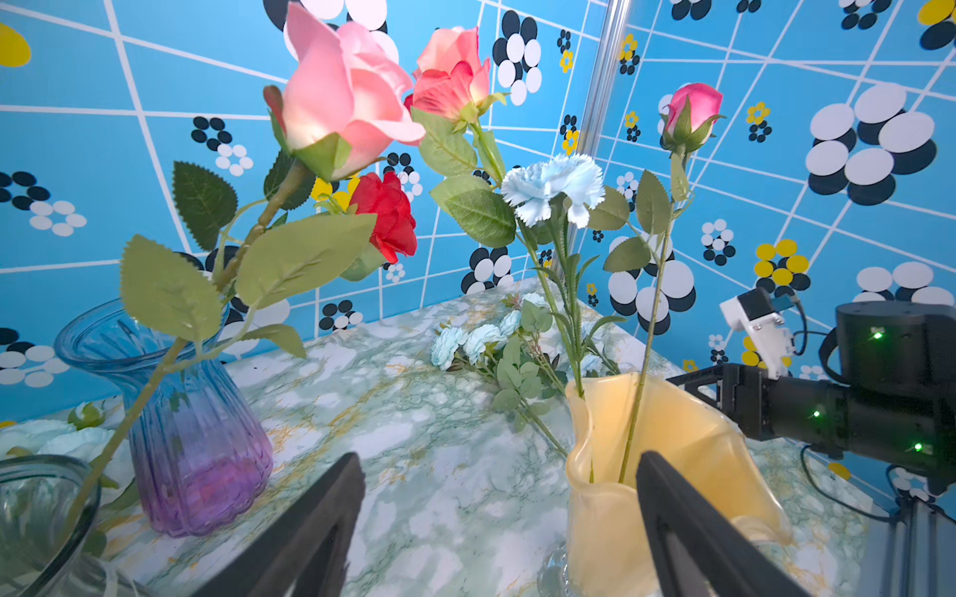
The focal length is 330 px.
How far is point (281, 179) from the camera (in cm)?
17.0
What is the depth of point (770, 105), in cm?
55.5
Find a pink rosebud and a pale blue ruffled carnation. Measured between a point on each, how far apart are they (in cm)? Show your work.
Pink rosebud: pixel (698, 111), depth ≈ 31.8 cm
Pale blue ruffled carnation: pixel (553, 188), depth ≈ 22.3 cm
Offset across the image ≈ 18.1 cm
Depth offset = 31.8 − 22.3 = 9.5 cm
Distance = √(offset across the image² + depth offset²) = √(18.1² + 9.5²) = 20.4 cm
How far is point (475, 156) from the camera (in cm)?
27.0
